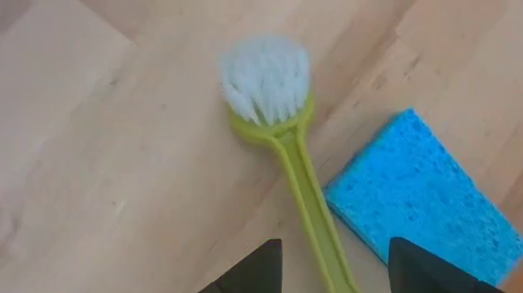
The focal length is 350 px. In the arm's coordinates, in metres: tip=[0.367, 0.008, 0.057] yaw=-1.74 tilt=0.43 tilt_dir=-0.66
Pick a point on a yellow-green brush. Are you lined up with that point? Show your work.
Yellow-green brush: at (292, 181)
Going straight down, the gripper lands at: (306, 236)
Error right in the image ≈ -0.007 m
Error up in the image ≈ 0.024 m
Image right, in the arm's axes = (cos(yaw), sin(yaw)) = (cos(-1.74), sin(-1.74)) = (-0.168, -0.986)
Image up, in the arm's axes = (-sin(yaw), cos(yaw)) = (0.986, -0.168)
Move = error right × image right + error up × image up = -0.007 × (-0.168, -0.986) + 0.024 × (0.986, -0.168) = (0.025, 0.003) m
Goal = tip + move = (0.367, 0.008) + (0.025, 0.003) = (0.392, 0.011) m
Distance to move = √(0.025² + 0.003²) = 0.025 m
Lined up (within 0.02 m)? 0.025 ≥ 0.02, so no
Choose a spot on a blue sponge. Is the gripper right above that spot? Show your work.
Blue sponge: at (425, 227)
Going straight down, the gripper lands at: (306, 236)
Error right in the image ≈ 0.063 m
Error up in the image ≈ 0.002 m
Image right, in the arm's axes = (cos(yaw), sin(yaw)) = (cos(-1.74), sin(-1.74)) = (-0.168, -0.986)
Image up, in the arm's axes = (-sin(yaw), cos(yaw)) = (0.986, -0.168)
Move = error right × image right + error up × image up = 0.063 × (-0.168, -0.986) + 0.002 × (0.986, -0.168) = (-0.009, -0.062) m
Goal = tip + move = (0.367, 0.008) + (-0.009, -0.062) = (0.358, -0.054) m
Distance to move = √((-0.009)² + (-0.062)²) = 0.063 m
Lined up (within 0.02 m)? 0.063 ≥ 0.02, so no
